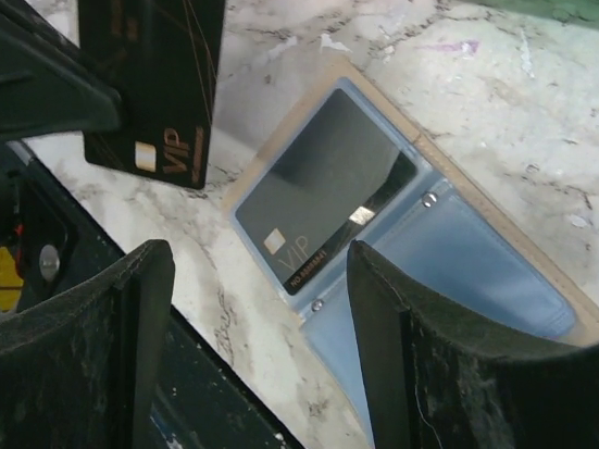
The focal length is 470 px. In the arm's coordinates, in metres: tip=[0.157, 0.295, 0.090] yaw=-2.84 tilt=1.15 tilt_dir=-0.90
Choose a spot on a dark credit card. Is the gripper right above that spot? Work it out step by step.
Dark credit card: pixel (151, 8)
Where the gripper would land: (372, 252)
Error right in the picture ~ -0.028 m
Error up in the picture ~ 0.082 m
Picture right, in the arm's axes = (cos(yaw), sin(yaw)) = (cos(-2.84), sin(-2.84)) = (-0.955, -0.297)
Picture up, in the arm's axes = (-sin(yaw), cos(yaw)) = (0.297, -0.955)
Move = error right * picture right + error up * picture up = -0.028 * (-0.955, -0.297) + 0.082 * (0.297, -0.955) = (0.051, -0.070) m
New position = tip + move = (0.157, 0.295) + (0.051, -0.070) = (0.208, 0.225) m
Length of the move = sqrt(0.051**2 + (-0.070)**2) = 0.087 m
Lined up (within 0.02 m)? 0.087 >= 0.02, so no
